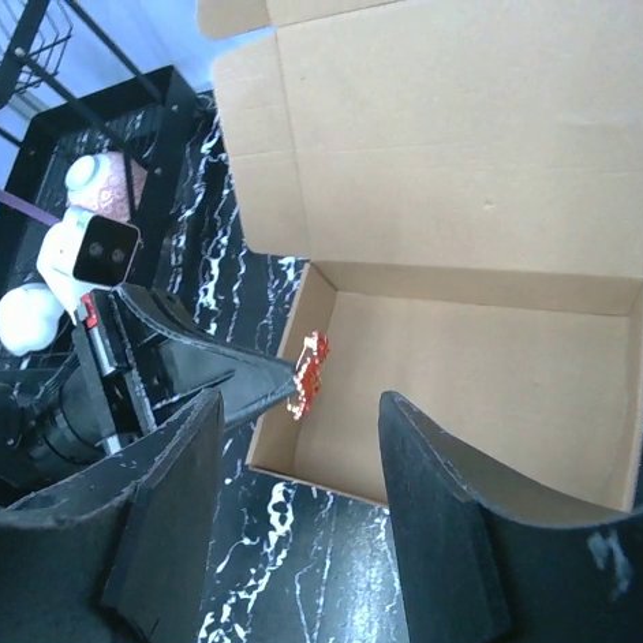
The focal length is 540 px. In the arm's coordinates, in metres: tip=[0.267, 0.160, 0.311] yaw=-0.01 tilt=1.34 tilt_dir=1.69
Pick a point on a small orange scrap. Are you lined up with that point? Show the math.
Small orange scrap: at (317, 347)
Spot straight below the gripper: (496, 514)
Error right in the picture: about -0.045 m
Error up in the picture: about 0.065 m
Picture right, in the arm's axes = (cos(yaw), sin(yaw)) = (cos(-0.01), sin(-0.01)) = (1.000, -0.010)
Picture up, in the arm's axes = (-sin(yaw), cos(yaw)) = (0.010, 1.000)
Move = error right * picture right + error up * picture up = -0.045 * (1.000, -0.010) + 0.065 * (0.010, 1.000) = (-0.044, 0.065) m
Target = tip + move = (0.267, 0.160) + (-0.044, 0.065) = (0.223, 0.225) m
Length of the move = sqrt((-0.044)^2 + 0.065^2) = 0.078 m
Lined up (within 0.02 m)? 0.078 >= 0.02, so no
